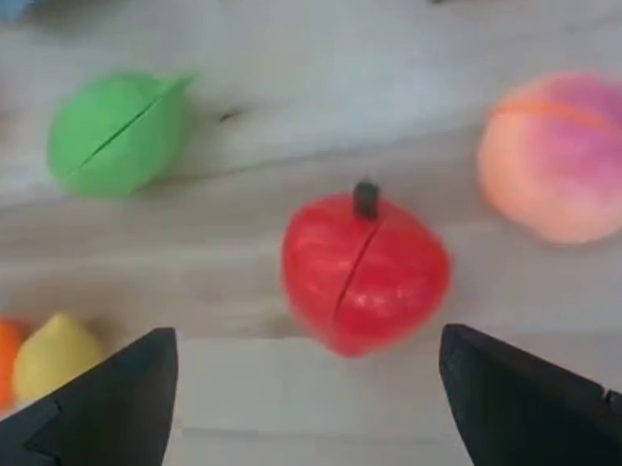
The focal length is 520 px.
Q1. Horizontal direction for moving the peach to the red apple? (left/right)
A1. left

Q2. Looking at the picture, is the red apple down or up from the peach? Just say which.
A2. down

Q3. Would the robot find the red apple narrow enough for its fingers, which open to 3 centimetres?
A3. no

